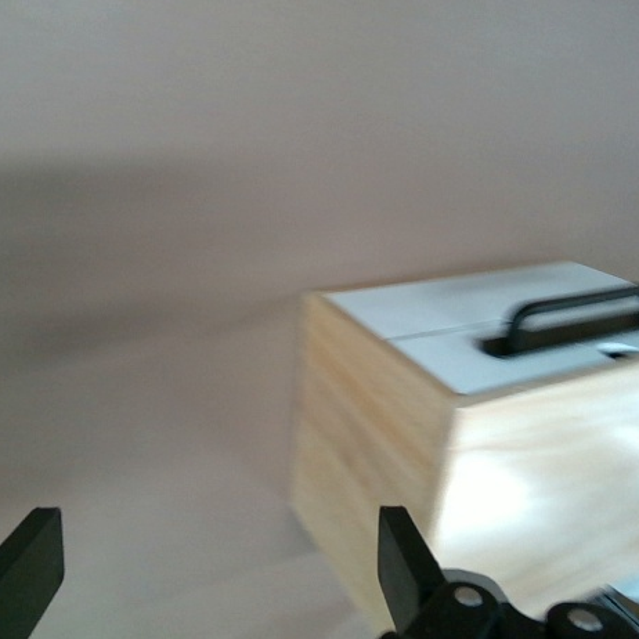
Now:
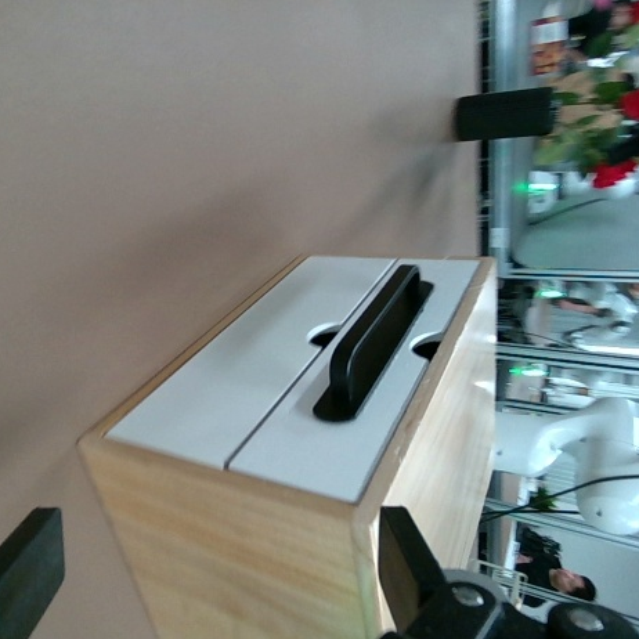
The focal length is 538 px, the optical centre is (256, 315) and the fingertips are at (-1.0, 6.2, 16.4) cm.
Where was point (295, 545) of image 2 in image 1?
[406, 411]
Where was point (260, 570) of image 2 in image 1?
[376, 428]
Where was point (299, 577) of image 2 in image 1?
[398, 440]
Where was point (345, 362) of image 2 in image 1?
[523, 318]
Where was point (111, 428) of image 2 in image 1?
[330, 292]
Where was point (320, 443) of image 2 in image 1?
[464, 358]
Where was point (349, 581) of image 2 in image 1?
[429, 452]
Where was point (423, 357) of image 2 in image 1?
[607, 356]
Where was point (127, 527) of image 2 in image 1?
[306, 368]
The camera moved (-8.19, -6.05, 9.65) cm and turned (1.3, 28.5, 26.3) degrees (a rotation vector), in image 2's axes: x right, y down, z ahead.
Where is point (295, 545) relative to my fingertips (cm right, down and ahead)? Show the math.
Same point in image 1: (406, 411)
Lens distortion: small
Without the rotation = (406, 411) rotated by (-1.3, -28.5, -26.3) degrees = (172, 406)
Disparity in y = 406 - 545 = -139 px
Pixels from centre = 406 - 315 = 91 px
Depth = (focal length · move down - pixels from centre · move ahead) / disparity = (538 · (-6.05) - 91 · 9.65) / (-139) = (-3254.9 - 878.15) / (-139) = -4133.05 / (-139) = 29.7 cm
Right of the camera = (x - centre x) · depth / focal length = (295 - 256) · 29.7 / 538 = 2.2 cm
Down from the camera = (y - centre y) · depth / focal length = (545 - 315) · 29.7 / 538 = 12.7 cm
From the fingertips = (right, down, depth) - fingertips = (2.2, 12.7, 29.7) - (-1.0, 6.2, 16.4) = (3.2, 6.5, 13.3) cm
Between the fingers? no
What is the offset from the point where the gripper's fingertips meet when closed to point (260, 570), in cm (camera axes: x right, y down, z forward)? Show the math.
Same point in image 1: (376, 428)
Lens distortion: small
Without the rotation = (376, 428) rotated by (-1.3, -28.5, -26.3) degrees = (154, 436)
Disparity in y = 436 - 570 = -134 px
Pixels from centre = 436 - 315 = 121 px
Depth = (focal length · move down - pixels from centre · move ahead) / disparity = (538 · (-6.05) - 121 · 9.65) / (-134) = (-3254.9 - 1167.65) / (-134) = -4422.55 / (-134) = 33.0 cm
Right of the camera ≈ 0.3 cm
Down from the camera ≈ 15.8 cm
From the fingertips = (right, down, depth) - fingertips = (0.3, 15.8, 33.0) - (-1.0, 6.2, 16.4) = (1.3, 9.6, 16.6) cm
Between the fingers? no
